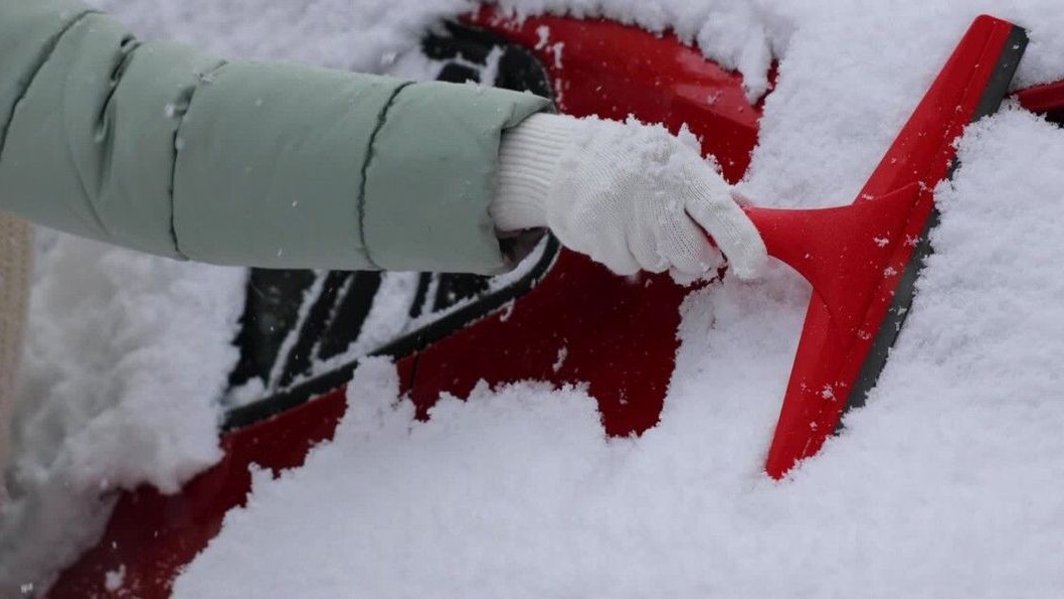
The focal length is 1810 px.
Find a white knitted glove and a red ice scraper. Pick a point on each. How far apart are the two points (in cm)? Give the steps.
White knitted glove: pixel (624, 196), depth ≈ 102.3 cm
Red ice scraper: pixel (877, 245), depth ≈ 102.1 cm
Offset across the image ≈ 14.5 cm
Depth offset = 102.3 - 102.1 = 0.2 cm
Straight-line distance = √(offset across the image² + depth offset²) = √(14.5² + 0.2²) = 14.5 cm
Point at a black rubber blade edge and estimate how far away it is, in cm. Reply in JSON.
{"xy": [923, 244], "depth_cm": 102.1}
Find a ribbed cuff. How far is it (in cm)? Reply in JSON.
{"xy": [528, 170], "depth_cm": 103.3}
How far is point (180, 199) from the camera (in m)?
1.076
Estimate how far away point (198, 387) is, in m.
1.342
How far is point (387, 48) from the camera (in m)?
1.341
